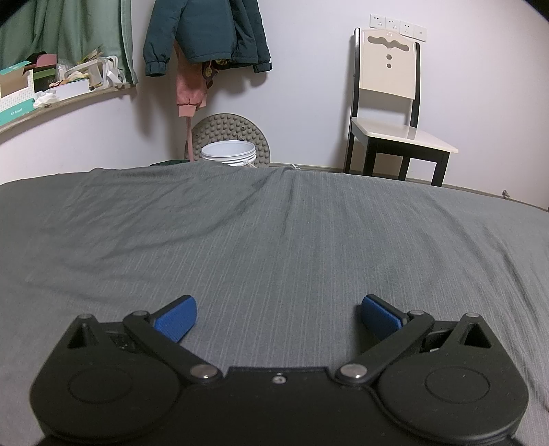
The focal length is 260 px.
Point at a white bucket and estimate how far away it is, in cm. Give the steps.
Position in the image: (228, 152)
Endpoints: (200, 152), (256, 153)
Size in the image = sqrt((256 - 200)^2 + (153 - 152)^2) = 56 px
Real size ≈ 23.5 cm
Distance from the camera = focal length * real size / size in the image = 260 * 23.5 / 56 = 109.1 cm
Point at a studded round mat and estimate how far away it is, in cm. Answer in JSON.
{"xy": [230, 132], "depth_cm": 128.0}
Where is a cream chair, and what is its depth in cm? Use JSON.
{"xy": [387, 80], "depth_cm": 99.0}
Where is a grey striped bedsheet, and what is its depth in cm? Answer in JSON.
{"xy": [275, 232], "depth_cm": 20.0}
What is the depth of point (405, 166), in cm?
121.7
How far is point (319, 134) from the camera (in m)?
1.292
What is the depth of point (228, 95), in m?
1.192
